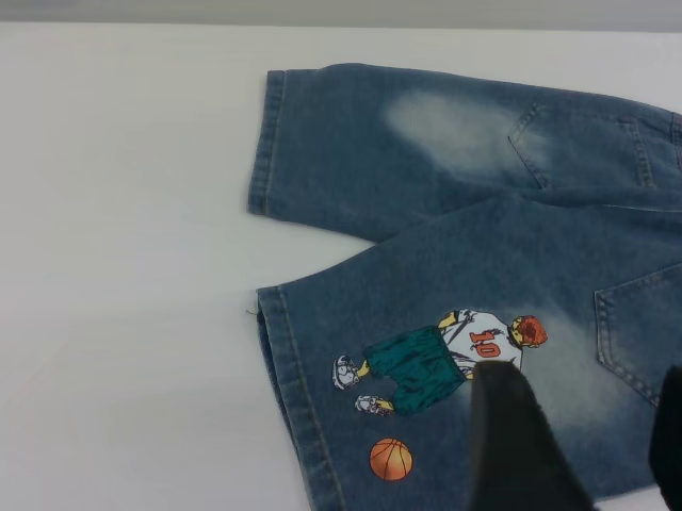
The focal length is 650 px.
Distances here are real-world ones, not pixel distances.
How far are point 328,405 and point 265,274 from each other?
0.12m

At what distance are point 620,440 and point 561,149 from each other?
0.964ft

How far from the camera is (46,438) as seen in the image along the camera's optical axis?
1.404 ft

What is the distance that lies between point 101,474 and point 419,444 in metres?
0.21

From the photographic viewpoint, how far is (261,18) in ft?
2.42

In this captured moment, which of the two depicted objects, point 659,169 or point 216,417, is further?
point 659,169

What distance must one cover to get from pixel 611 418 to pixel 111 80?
531 mm

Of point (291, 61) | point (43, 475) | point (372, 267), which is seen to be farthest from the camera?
point (291, 61)

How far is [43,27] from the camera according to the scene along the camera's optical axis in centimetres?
66.4

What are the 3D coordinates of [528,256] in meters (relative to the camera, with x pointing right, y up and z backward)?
(0.151, 0.006, -0.549)

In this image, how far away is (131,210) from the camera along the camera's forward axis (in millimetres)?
544

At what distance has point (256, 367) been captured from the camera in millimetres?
471

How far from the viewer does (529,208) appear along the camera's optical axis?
22.67 inches

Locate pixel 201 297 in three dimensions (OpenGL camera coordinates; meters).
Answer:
(-0.112, -0.027, -0.502)

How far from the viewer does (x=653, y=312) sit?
1.770 ft

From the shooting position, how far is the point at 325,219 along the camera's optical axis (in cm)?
55.5

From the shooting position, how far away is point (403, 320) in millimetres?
500

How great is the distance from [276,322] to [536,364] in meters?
0.20

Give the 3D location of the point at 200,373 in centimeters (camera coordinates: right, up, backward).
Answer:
(-10.4, -7.9, -46.5)

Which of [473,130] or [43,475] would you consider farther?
[473,130]

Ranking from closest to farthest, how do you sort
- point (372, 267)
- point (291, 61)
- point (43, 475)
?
point (43, 475) → point (372, 267) → point (291, 61)

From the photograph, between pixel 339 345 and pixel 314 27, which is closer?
pixel 339 345

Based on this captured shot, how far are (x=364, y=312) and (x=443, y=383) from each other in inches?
3.22
